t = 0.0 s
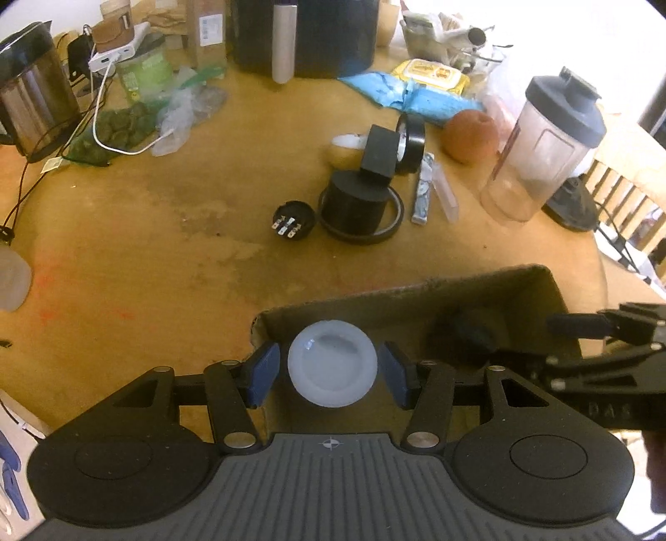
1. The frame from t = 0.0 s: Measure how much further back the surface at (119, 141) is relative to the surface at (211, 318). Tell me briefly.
Something like 7.6 centimeters.
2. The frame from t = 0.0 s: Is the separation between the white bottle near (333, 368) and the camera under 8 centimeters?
no
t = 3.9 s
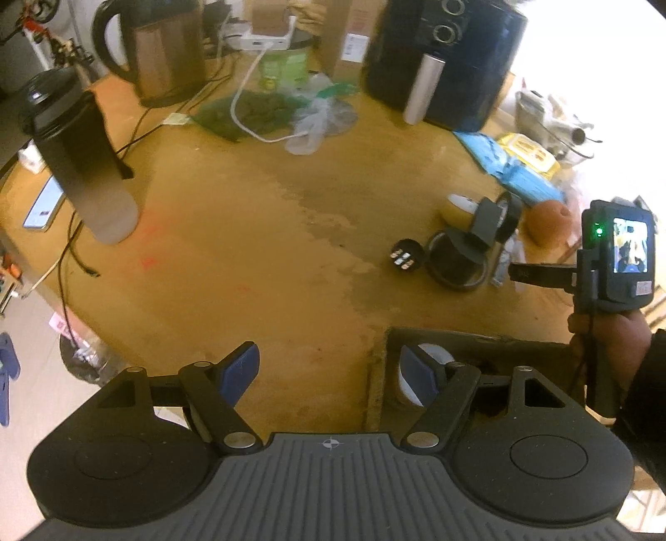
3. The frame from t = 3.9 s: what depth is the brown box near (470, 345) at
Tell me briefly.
Close to 26.1 centimeters.
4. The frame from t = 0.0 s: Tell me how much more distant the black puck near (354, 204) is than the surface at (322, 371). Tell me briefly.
7.7 centimeters farther.
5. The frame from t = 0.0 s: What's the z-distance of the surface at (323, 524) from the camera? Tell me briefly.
3.9 centimeters from the camera.
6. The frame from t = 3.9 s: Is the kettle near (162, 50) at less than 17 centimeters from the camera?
no
